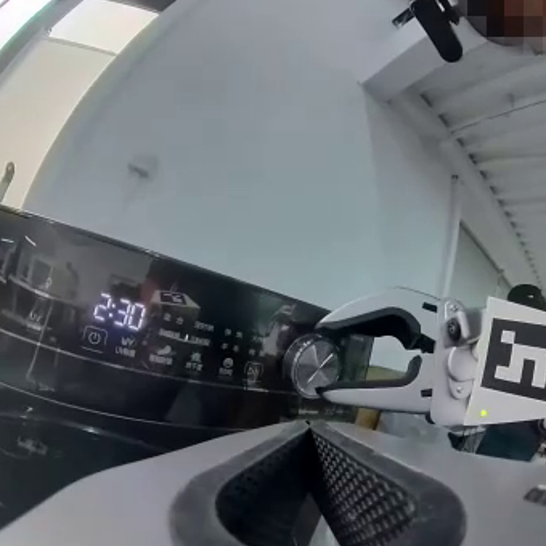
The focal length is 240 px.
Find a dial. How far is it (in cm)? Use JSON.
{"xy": [310, 360], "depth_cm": 22.2}
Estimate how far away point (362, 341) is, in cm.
27.9
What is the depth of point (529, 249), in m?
2.702
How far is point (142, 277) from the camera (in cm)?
16.5
